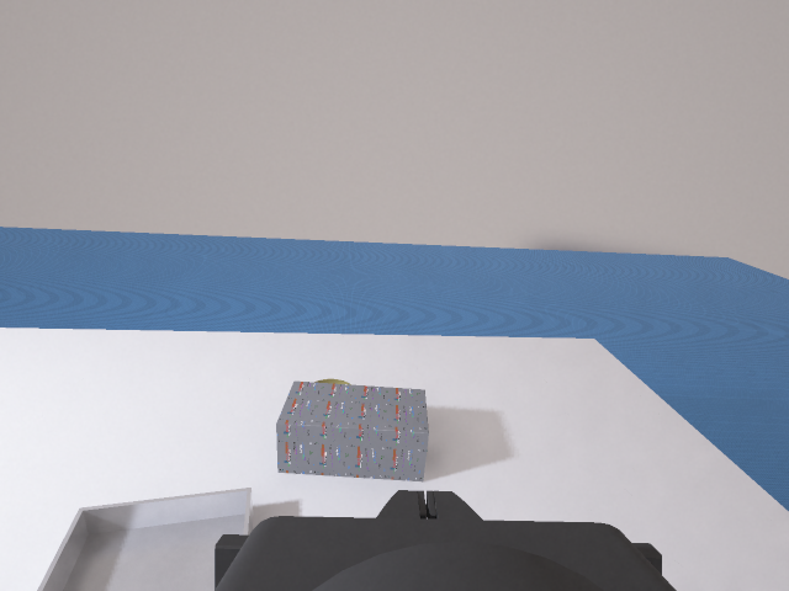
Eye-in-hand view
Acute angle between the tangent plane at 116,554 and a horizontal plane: 0°
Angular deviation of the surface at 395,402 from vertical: 90°
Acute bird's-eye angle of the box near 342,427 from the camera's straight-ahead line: 89°
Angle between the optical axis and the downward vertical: 69°
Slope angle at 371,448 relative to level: 90°
